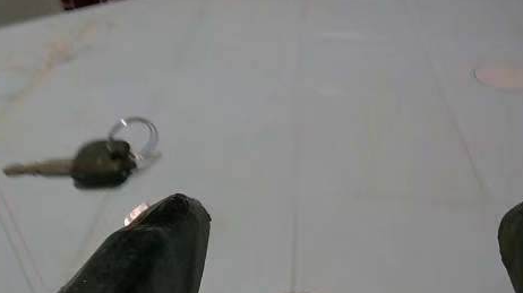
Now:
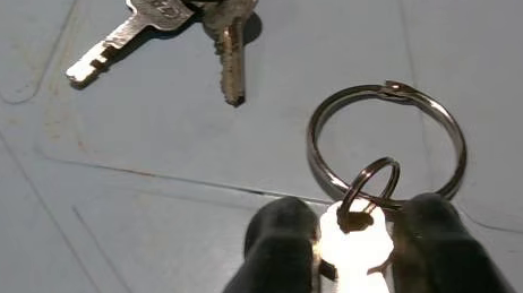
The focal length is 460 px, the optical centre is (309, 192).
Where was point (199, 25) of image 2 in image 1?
hidden
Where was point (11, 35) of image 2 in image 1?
[54, 245]
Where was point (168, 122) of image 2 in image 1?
out of view
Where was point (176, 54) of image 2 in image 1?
hidden
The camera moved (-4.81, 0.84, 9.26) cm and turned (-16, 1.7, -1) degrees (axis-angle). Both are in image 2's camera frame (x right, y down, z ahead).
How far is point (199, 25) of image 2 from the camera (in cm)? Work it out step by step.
Match in image 1: hidden, so can't triangulate
Depth by eye ≈ 15.2 cm
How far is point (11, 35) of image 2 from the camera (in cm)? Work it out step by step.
Match in image 1: (54, 245)
Lens distortion: small
Without the rotation = (54, 245) rotated by (16, -1.7, 1) degrees = (34, 111)
Shift in y = 111 - 35 = 76 px
Pixels from centre = 111 - 192 = -81 px
Depth = (focal length * move down - pixels from centre * move ahead) / shift = (460 * 0.84 - (-81) * 9.26) / 76 = (386.4 - (-750.06)) / 76 = 1136.46 / 76 = 15.0 cm
